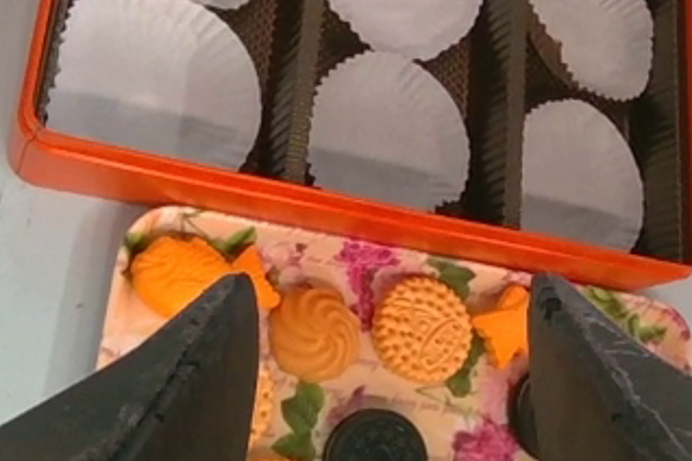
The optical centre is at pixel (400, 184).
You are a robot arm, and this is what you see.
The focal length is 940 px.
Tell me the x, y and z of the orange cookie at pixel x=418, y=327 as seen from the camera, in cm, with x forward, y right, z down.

(42.3, 0.8, 6.5)

